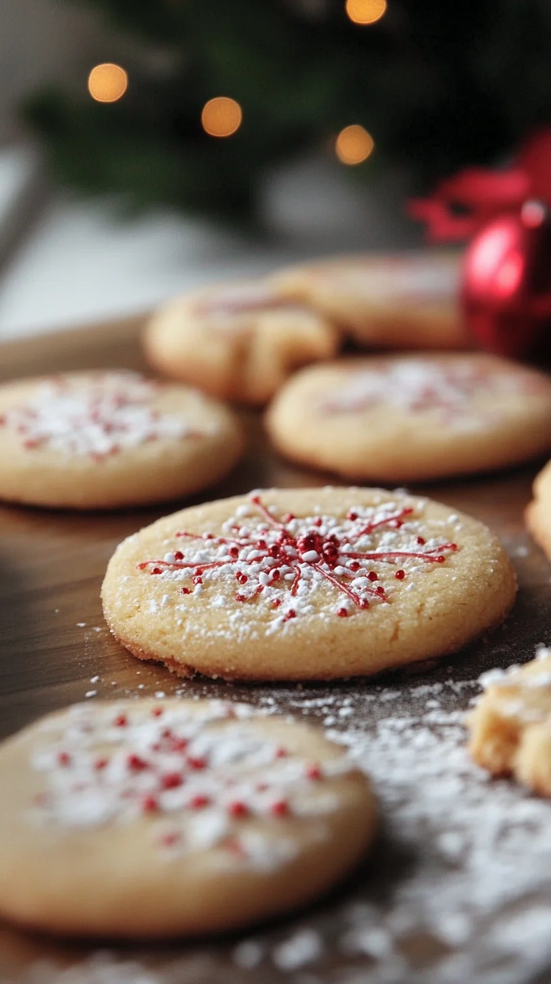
- depth order point (x=432, y=515) vs point (x=291, y=757) - farther: point (x=432, y=515)
- Distance (point (x=433, y=673), the round sugar cookie at (x=305, y=586)) (inches): 1.0
- true distance point (x=248, y=648) to point (x=291, y=757) (inches): 1.3
- depth to the round sugar cookie at (x=305, y=586) (inches): 11.3
- depth of point (x=248, y=648) (inches): 10.9
- point (x=433, y=673) distance to camera (inches): 11.1
